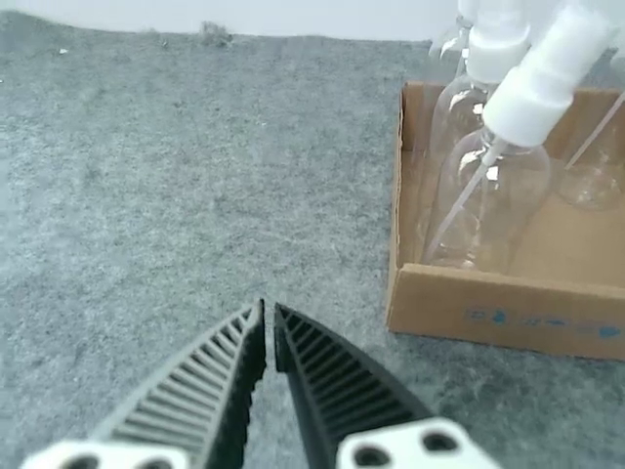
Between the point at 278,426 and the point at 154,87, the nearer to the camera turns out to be the point at 278,426.
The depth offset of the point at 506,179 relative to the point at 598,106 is -9.7cm.
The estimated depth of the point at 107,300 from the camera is 27.3cm.
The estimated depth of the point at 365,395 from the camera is 9.1cm.
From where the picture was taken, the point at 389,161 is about 34.7cm away.
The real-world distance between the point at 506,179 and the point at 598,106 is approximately 15.6cm.
